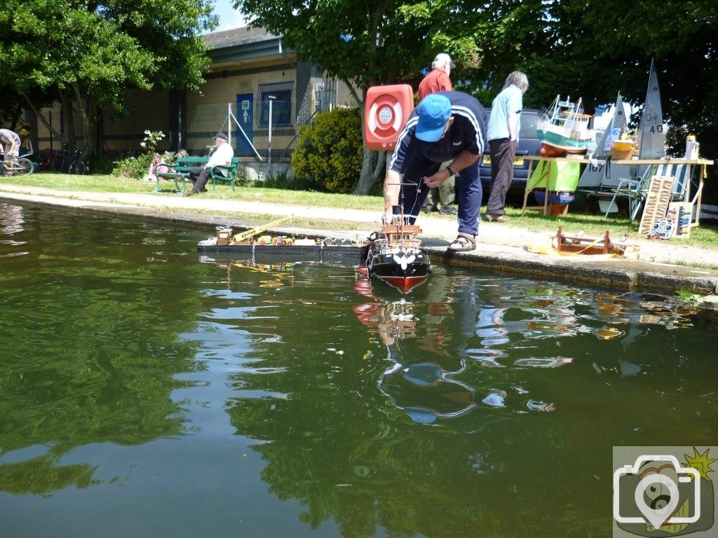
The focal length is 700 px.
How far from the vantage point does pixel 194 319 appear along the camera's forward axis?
463cm

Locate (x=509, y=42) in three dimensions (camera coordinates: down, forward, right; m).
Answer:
(-4.55, 14.00, 3.01)

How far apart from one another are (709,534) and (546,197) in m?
8.76

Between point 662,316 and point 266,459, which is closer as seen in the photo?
point 266,459

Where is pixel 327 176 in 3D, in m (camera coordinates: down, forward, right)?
(-2.39, 17.94, -0.82)

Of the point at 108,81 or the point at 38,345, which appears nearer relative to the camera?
the point at 38,345

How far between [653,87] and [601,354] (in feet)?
26.2

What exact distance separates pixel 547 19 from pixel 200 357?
12.6 metres

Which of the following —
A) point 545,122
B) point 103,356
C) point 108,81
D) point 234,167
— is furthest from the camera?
point 108,81

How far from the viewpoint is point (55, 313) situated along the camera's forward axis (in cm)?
468

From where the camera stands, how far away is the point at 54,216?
10.7 meters

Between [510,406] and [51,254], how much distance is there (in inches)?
218

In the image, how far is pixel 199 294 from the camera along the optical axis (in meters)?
5.43

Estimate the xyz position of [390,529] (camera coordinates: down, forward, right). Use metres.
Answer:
(0.83, 2.21, 0.10)

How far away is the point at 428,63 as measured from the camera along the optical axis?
1473cm

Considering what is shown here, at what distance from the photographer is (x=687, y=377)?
3662mm

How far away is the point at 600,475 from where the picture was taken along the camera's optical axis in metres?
2.56

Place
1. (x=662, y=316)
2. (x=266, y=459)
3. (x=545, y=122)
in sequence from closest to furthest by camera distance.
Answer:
(x=266, y=459), (x=662, y=316), (x=545, y=122)

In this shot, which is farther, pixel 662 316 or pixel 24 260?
pixel 24 260

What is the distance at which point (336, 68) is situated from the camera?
1638 centimetres

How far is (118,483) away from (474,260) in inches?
193

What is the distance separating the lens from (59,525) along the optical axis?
219 cm

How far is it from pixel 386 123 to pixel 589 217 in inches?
159
